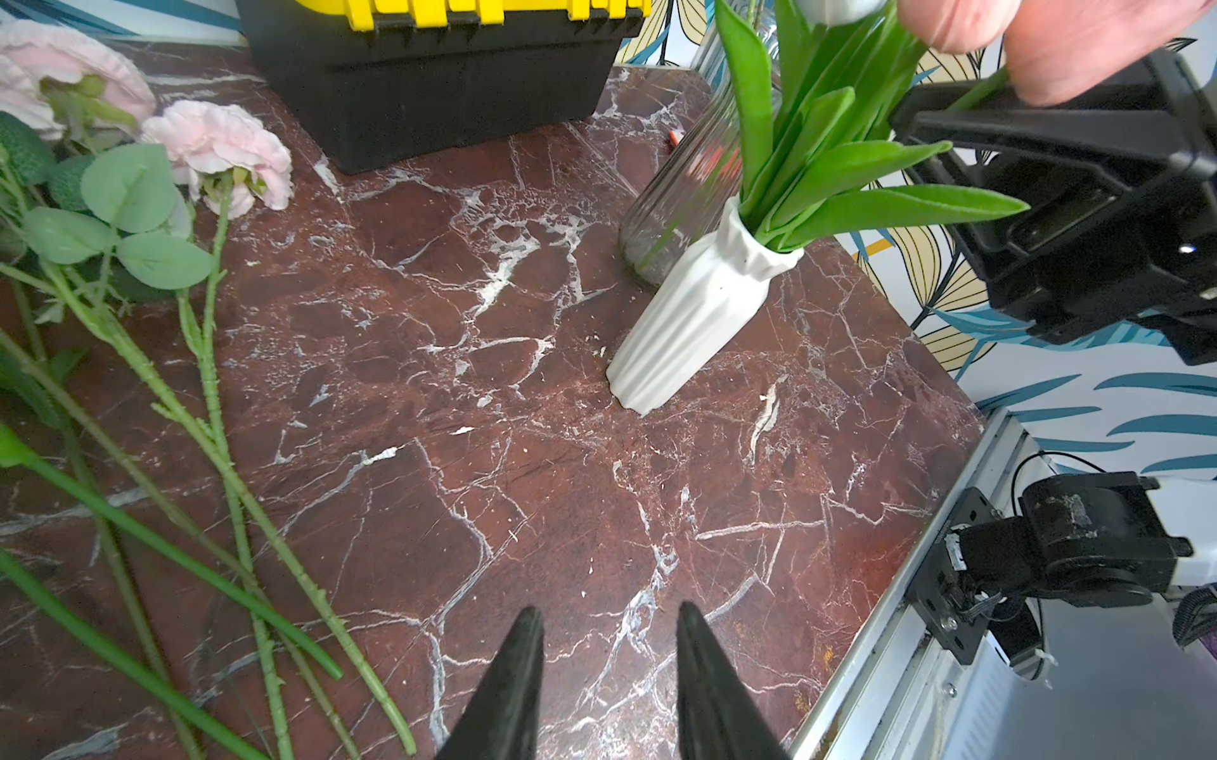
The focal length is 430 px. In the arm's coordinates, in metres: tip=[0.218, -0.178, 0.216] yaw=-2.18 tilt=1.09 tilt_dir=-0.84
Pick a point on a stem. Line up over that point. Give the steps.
Stem: pixel (137, 676)
Spot straight below the gripper: (471, 650)
Error right in the picture ≈ -0.149 m
Error up in the picture ≈ -0.011 m
Picture right, in the arm's axes = (cos(yaw), sin(yaw)) = (cos(-2.18), sin(-2.18)) = (-0.572, -0.820)
Picture up, in the arm's axes = (-sin(yaw), cos(yaw)) = (0.820, -0.572)
Move = error right × picture right + error up × picture up = -0.149 × (-0.572, -0.820) + (-0.011) × (0.820, -0.572) = (0.076, 0.128) m
New position = tip + move = (0.218, -0.178) + (0.076, 0.128) = (0.294, -0.050) m
Length of the move = √(0.076² + 0.128²) = 0.149 m
Lined up already (within 0.02 m)? 0.149 ≥ 0.02, so no
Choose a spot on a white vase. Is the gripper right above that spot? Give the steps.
White vase: pixel (712, 294)
Spot straight below the gripper: (471, 650)
Error right in the picture ≈ 0.093 m
Error up in the picture ≈ 0.171 m
Picture right, in the arm's axes = (cos(yaw), sin(yaw)) = (cos(-2.18), sin(-2.18)) = (-0.572, -0.820)
Picture up, in the arm's axes = (-sin(yaw), cos(yaw)) = (0.820, -0.572)
Move = error right × picture right + error up × picture up = 0.093 × (-0.572, -0.820) + 0.171 × (0.820, -0.572) = (0.087, -0.174) m
New position = tip + move = (0.218, -0.178) + (0.087, -0.174) = (0.305, -0.352) m
Length of the move = √(0.087² + (-0.174)²) = 0.195 m
Lined up (within 0.02 m)? 0.195 ≥ 0.02, so no
